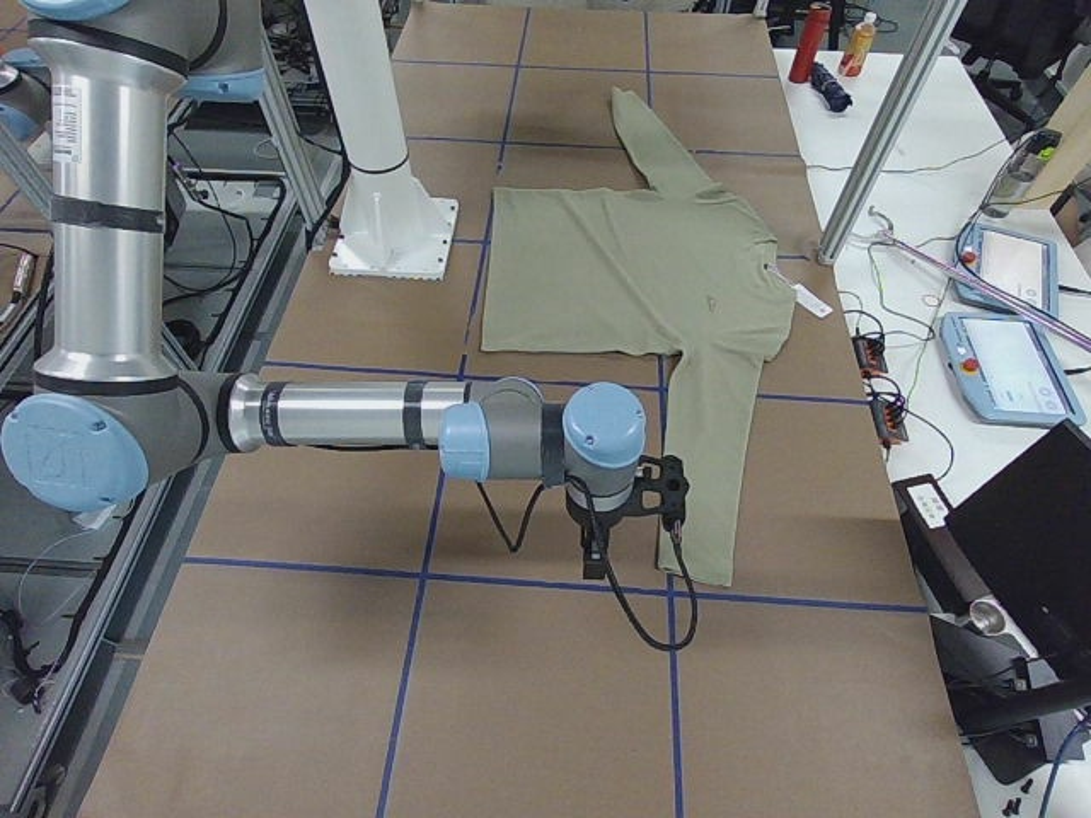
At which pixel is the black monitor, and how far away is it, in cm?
(1011, 559), 90.2 cm
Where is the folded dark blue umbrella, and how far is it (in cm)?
(822, 79), 204.2 cm
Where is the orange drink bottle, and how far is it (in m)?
(860, 45), 2.038 m
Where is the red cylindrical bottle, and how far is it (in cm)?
(812, 38), 196.2 cm
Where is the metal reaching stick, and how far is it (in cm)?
(914, 256), 160.5 cm
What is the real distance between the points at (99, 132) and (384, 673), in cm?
76.4
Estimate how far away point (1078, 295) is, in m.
1.538
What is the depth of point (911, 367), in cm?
138.8
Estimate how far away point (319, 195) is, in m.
1.399
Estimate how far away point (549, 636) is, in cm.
96.7
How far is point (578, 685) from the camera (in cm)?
92.5
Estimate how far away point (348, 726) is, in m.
0.896
